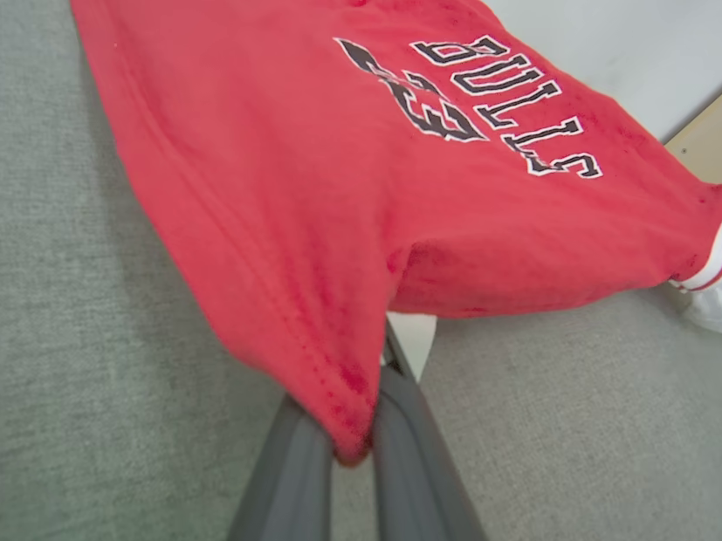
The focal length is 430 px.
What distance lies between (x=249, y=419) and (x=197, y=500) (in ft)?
0.072

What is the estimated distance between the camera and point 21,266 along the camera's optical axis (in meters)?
0.105

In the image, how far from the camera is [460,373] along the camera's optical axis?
0.518 ft

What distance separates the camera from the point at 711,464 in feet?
0.651

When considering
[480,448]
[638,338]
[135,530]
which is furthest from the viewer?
[638,338]

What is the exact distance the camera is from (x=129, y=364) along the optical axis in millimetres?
107

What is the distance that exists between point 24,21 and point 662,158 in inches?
13.11

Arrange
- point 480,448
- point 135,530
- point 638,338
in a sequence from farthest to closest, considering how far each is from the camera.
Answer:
1. point 638,338
2. point 480,448
3. point 135,530

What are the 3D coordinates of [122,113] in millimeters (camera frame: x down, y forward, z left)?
(-50, 129, 76)

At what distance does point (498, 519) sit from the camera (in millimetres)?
138

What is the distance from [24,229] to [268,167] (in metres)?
0.069

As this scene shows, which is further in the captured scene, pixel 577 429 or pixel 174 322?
pixel 577 429

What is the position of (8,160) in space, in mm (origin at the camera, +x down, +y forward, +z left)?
(-32, 117, 104)

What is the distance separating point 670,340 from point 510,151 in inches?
5.25

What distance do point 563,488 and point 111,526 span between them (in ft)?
0.465

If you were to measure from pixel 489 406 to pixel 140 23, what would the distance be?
0.621ft

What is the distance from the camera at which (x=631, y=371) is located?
0.205 m

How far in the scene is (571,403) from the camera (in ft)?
0.579

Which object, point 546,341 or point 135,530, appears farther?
point 546,341

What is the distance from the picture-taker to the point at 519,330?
0.183 m

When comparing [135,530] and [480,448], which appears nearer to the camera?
[135,530]

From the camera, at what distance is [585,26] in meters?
0.848

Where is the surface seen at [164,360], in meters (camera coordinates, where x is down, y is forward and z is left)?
(0.024, 0.112, 0.052)
